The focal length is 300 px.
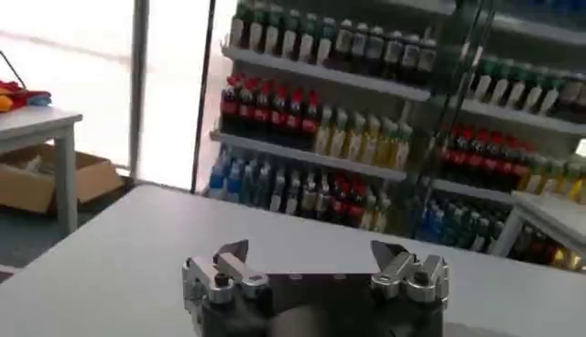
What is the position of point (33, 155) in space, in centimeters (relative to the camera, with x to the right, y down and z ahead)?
(-167.4, -11.0, 192.5)

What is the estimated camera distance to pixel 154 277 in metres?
0.382

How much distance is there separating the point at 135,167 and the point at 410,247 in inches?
78.13

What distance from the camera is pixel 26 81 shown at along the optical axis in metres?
1.965

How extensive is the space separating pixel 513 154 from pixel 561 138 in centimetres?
59.1

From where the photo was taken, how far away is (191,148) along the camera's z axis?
6.656 ft

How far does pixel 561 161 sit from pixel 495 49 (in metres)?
0.617

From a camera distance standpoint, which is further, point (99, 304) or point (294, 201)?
point (294, 201)

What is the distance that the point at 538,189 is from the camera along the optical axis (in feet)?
4.539

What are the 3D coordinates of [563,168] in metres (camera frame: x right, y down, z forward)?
(1.218, -0.019, 1.354)

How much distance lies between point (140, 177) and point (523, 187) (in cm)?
225.6

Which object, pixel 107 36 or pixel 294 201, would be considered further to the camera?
pixel 107 36

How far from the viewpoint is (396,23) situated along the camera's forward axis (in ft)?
4.866

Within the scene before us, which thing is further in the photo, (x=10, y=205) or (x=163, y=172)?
(x=163, y=172)

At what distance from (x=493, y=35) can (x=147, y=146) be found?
2066 millimetres

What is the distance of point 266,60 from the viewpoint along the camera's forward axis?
1246 mm

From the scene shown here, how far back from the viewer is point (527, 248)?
57.02 inches

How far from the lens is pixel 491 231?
4.683 ft

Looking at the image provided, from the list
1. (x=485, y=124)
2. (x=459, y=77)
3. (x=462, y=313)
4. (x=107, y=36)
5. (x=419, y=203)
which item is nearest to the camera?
(x=462, y=313)

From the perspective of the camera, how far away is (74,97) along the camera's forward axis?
1982 mm

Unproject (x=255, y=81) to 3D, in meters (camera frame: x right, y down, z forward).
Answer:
(-0.180, -0.431, 1.427)

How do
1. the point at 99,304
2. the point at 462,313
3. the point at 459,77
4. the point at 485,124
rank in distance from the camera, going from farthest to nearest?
the point at 485,124 → the point at 459,77 → the point at 462,313 → the point at 99,304

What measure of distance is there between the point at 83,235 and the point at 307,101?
1.061 metres
